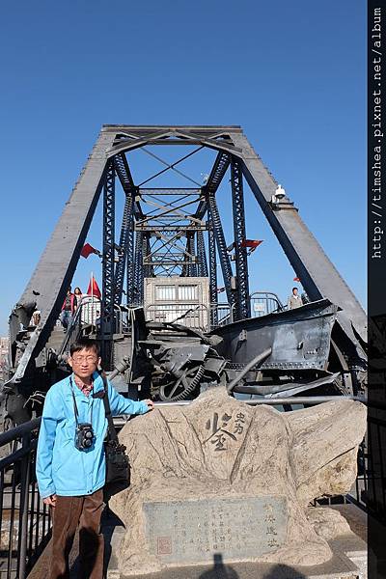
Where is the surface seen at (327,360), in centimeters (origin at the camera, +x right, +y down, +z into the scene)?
(229, 121, 709)

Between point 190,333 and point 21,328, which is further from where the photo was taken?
point 190,333

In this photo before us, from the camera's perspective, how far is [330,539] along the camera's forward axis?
133 inches

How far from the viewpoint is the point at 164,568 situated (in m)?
2.96

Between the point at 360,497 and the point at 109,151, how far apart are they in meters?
13.4

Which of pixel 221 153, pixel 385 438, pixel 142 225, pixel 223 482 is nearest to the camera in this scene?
pixel 223 482

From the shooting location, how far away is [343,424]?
11.6ft

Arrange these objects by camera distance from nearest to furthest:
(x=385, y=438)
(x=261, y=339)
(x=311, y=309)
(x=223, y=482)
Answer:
(x=223, y=482)
(x=385, y=438)
(x=311, y=309)
(x=261, y=339)

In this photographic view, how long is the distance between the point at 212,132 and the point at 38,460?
635 inches

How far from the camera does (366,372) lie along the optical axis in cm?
734

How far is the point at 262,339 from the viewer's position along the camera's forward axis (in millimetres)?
9016

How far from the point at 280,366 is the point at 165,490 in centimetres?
533

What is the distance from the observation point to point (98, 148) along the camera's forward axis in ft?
49.1

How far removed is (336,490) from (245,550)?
911mm

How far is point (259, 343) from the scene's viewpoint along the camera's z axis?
9180 mm

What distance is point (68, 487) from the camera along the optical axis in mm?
2561

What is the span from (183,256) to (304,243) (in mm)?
24473

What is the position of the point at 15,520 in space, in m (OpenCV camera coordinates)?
(-2.14, 2.79, 5.02)

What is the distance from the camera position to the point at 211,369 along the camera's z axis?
10.1 m

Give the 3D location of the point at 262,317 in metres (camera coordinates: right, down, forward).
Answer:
(1.50, 0.61, 8.93)

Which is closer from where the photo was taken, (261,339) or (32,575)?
(32,575)

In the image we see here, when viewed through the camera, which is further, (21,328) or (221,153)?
(221,153)

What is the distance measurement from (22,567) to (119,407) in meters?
1.25
